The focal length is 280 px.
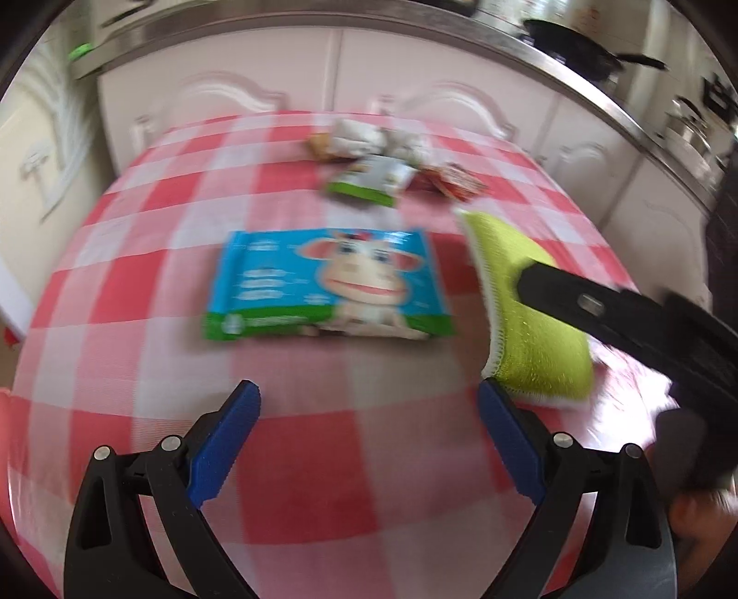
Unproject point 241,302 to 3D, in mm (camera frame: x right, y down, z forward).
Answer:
(-60, -1, 122)

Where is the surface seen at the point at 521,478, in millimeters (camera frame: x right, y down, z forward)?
(47, 55, 67)

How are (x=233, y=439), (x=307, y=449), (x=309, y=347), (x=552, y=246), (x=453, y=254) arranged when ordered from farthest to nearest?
(x=552, y=246) > (x=453, y=254) > (x=309, y=347) > (x=307, y=449) > (x=233, y=439)

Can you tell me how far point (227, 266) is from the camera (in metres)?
0.137

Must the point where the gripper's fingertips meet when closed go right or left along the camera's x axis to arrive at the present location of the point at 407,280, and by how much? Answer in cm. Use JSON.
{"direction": "right", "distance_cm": 1.9}

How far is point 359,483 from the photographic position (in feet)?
0.328

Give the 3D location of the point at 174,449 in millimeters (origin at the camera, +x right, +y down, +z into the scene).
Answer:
(-59, 44, 62)

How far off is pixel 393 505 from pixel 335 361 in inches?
2.83

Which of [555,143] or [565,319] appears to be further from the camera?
[555,143]

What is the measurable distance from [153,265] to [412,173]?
213 mm

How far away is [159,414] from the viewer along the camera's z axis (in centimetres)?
9.9

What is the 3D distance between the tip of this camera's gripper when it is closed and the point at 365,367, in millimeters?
6

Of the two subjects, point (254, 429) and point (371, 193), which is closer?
point (254, 429)

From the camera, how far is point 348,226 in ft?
0.622

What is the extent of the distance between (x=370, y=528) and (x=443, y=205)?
0.755 feet

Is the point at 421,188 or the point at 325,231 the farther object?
the point at 421,188

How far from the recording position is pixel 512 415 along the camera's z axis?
0.084 meters

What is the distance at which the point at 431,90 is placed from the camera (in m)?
0.347

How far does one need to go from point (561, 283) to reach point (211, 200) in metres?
0.236

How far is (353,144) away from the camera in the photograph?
20.9 centimetres

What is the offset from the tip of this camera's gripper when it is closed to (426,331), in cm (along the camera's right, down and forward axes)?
(2.7, -2.2, 0.4)

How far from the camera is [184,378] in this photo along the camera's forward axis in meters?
0.112

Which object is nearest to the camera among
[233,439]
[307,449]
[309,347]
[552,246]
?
[233,439]

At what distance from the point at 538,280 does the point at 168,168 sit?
33.5 centimetres

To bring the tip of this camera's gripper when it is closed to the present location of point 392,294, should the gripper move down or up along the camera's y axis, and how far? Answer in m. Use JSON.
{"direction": "up", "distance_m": 0.040}

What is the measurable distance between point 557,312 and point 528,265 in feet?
0.080

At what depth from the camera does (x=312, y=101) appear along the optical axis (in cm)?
33.9
